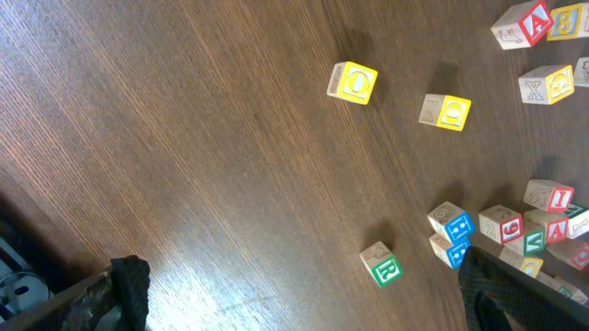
how far left right up down to get on the yellow-faced cube located at (351, 86)
A. 5 centimeters to the right, then 2 centimeters down B. 5 centimeters to the right, then 2 centimeters up C. 5 centimeters to the left, then 2 centimeters down D. 5 centimeters to the left, then 2 centimeters up
B
how far forward must the claw go to be level with the yellow-faced cube located at (351, 86)
A. 19 centimeters B. 14 centimeters
A
